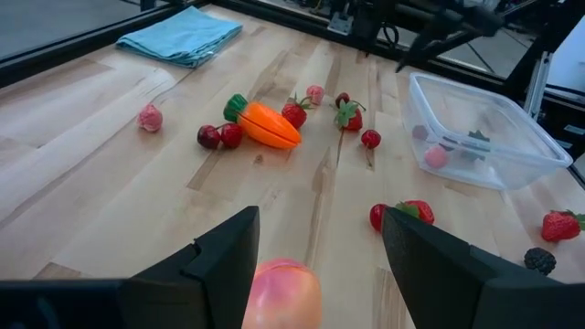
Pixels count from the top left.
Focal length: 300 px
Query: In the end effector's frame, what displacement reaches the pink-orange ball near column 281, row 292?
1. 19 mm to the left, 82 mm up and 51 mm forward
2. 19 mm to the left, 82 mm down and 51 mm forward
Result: 2. 19 mm to the left, 82 mm down and 51 mm forward
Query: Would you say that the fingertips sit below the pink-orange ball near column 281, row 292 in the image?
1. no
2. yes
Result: 1. no
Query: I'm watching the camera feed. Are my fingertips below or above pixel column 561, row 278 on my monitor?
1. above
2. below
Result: 1. above
